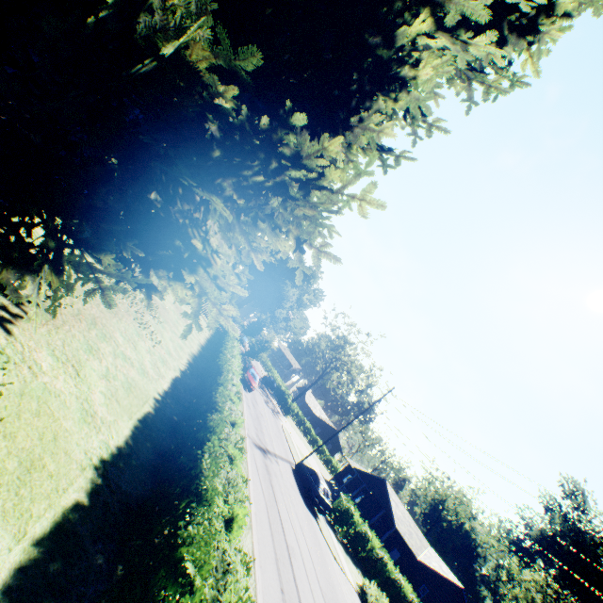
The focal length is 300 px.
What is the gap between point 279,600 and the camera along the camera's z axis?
8.84 meters

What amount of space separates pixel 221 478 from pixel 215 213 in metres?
5.05

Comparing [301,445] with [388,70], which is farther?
[301,445]

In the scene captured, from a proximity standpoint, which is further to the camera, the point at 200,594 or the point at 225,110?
the point at 225,110

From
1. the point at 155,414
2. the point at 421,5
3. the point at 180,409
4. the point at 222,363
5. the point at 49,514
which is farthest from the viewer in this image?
the point at 222,363

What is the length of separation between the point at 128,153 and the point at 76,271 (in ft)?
14.1

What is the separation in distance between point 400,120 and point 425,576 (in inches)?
1645

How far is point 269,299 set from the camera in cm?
7662

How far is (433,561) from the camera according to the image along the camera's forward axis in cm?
3294

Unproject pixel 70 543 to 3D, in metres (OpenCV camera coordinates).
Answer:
(-3.27, 3.41, 4.26)

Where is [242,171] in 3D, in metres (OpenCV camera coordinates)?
(-1.21, -2.67, 6.18)

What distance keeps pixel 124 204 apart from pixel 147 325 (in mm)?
7301

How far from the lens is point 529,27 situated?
348 inches

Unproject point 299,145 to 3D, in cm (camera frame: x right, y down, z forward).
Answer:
(-5, -352, 681)

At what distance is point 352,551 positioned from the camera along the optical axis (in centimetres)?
2575

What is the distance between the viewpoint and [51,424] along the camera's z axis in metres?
5.25

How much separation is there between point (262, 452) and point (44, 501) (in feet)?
51.8

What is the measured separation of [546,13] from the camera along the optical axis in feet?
28.1

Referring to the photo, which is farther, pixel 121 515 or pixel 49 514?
pixel 121 515

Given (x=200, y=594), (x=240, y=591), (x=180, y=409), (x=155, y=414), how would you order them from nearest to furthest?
(x=200, y=594), (x=240, y=591), (x=155, y=414), (x=180, y=409)

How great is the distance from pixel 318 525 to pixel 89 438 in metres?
19.8

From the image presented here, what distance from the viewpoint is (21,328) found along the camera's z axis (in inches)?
238

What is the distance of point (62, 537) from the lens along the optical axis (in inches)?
166
